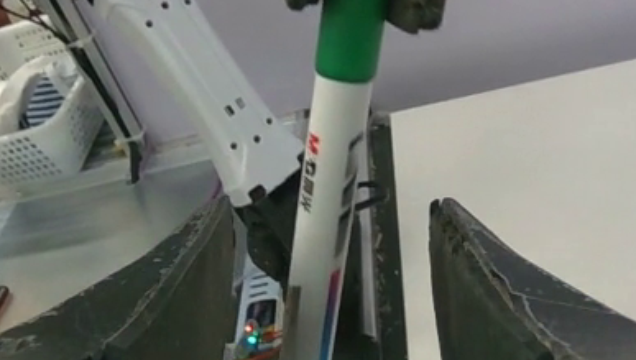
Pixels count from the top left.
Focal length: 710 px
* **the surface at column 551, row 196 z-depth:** 658 millimetres
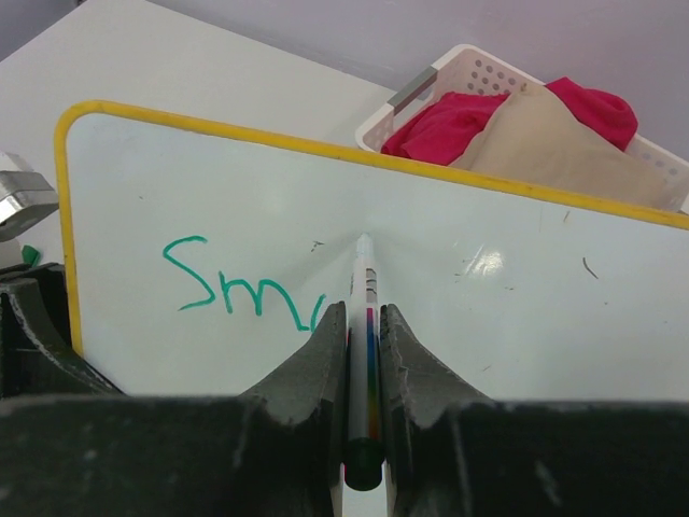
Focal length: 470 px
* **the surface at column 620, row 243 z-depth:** 214 millimetres
